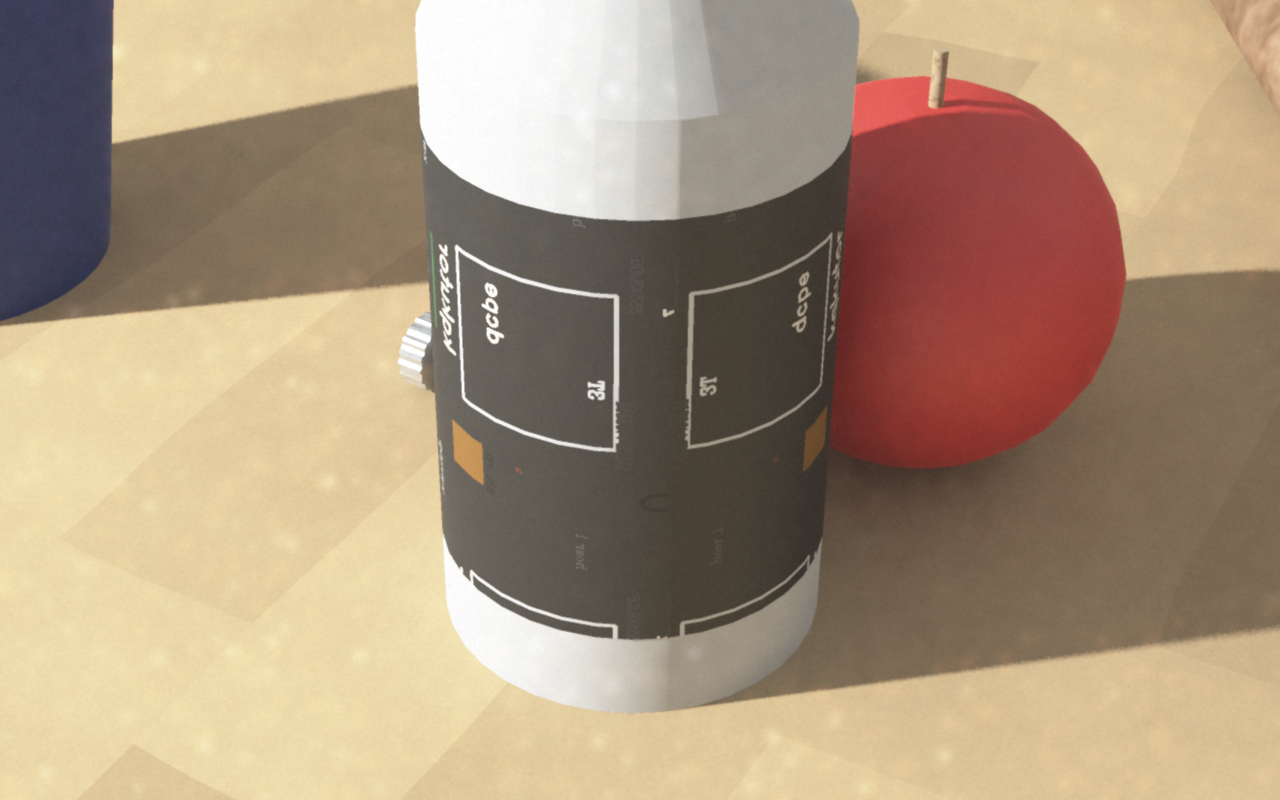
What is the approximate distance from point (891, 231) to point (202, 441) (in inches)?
5.17

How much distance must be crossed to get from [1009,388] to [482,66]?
11.5cm

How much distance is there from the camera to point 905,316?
13.47 inches

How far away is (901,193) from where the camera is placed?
0.34 metres

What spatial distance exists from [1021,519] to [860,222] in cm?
6.3

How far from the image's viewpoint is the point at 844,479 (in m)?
0.38

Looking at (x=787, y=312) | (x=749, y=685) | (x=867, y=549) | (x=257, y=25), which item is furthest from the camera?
(x=257, y=25)

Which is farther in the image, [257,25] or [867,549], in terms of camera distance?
[257,25]

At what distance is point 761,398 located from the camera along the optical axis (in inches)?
11.95

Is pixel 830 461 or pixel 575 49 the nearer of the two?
pixel 575 49

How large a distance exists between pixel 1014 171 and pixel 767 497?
2.89 inches

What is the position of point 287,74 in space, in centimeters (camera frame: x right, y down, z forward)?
(-8.3, -7.7, 50.7)

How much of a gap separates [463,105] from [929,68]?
252 mm

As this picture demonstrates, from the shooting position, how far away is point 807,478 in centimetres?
32.2

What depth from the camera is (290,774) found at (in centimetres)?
31.9

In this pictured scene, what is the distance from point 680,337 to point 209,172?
0.678ft

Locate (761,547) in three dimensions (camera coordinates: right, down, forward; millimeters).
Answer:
(18, 22, 320)

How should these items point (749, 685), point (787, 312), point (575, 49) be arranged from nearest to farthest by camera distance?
point (575, 49), point (787, 312), point (749, 685)

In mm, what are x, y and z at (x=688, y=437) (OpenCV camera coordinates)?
(7, 5, 301)

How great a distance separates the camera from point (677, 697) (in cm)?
33.0

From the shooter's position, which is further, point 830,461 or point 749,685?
point 830,461

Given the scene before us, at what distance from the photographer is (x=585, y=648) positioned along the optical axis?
32.4 centimetres

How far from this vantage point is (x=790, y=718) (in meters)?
0.33
